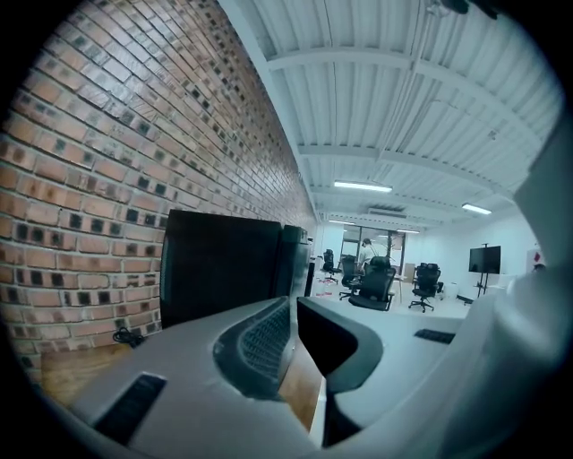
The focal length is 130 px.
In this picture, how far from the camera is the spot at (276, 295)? approx. 224 millimetres
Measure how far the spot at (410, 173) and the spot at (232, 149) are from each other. approx. 3314 millimetres
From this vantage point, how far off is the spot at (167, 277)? approx. 285 millimetres
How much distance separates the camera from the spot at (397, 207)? approx. 3813 millimetres
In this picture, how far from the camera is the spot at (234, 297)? approx. 237 millimetres
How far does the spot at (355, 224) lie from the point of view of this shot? approx. 4626 millimetres
